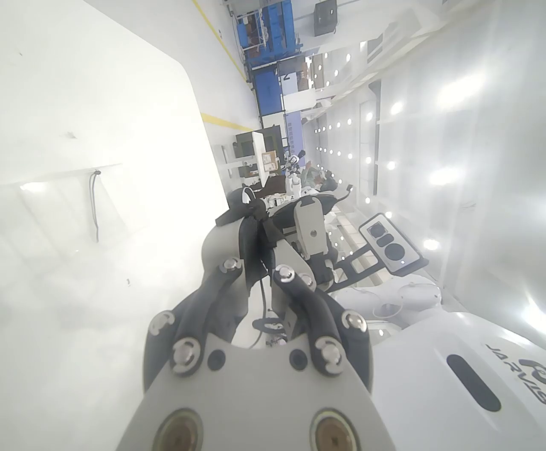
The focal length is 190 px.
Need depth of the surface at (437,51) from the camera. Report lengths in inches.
Roughly 147.5 inches from the viewpoint.
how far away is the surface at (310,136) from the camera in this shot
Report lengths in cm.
637.3 centimetres or so.
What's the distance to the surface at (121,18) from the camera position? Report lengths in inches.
Close to 49.4 inches.
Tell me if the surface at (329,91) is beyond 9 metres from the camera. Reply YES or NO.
NO.
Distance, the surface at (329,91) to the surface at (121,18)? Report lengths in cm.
approx 620.2 centimetres
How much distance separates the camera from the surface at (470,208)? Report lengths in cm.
Its depth is about 359.2 centimetres.
